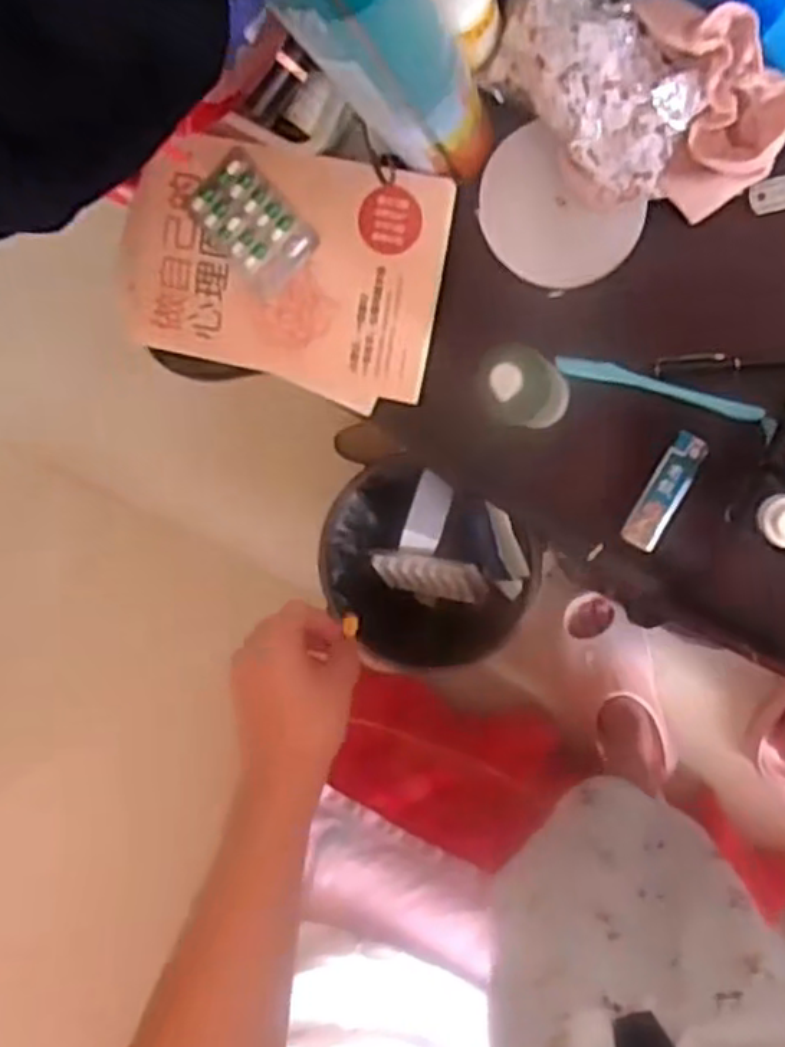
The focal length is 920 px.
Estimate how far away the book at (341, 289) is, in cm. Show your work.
Edge pixels: (123, 239), (438, 304)
Real size across the line of sight ≈ 21.6 cm
Size in pixels = √((438 - 123)² + (304 - 239)²) = 322 px
Depth = focal length · real size / size in pixels = 920 · 21.6 / 322 = 61.7 cm
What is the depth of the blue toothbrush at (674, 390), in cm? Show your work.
Edge pixels: (553, 361), (767, 416)
Real size across the line of sight ≈ 14.7 cm
Size in pixels = √((767 - 553)² + (416 - 361)²) = 221 px
Depth = focal length · real size / size in pixels = 920 · 14.7 / 221 = 61.2 cm
